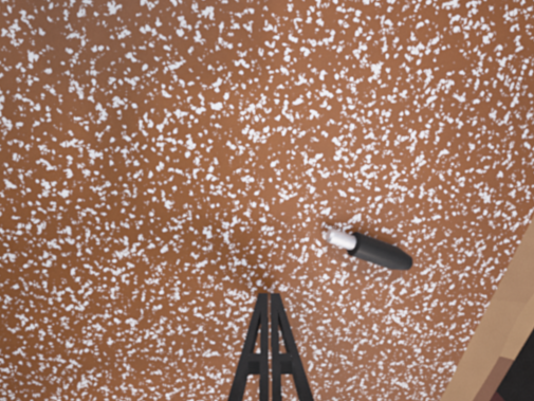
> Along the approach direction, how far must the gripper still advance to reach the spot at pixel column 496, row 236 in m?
Roughly 0.012 metres.
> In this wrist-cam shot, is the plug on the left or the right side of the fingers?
Pretty sure it's right.
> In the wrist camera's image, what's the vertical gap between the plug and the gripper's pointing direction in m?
0.025 metres up.
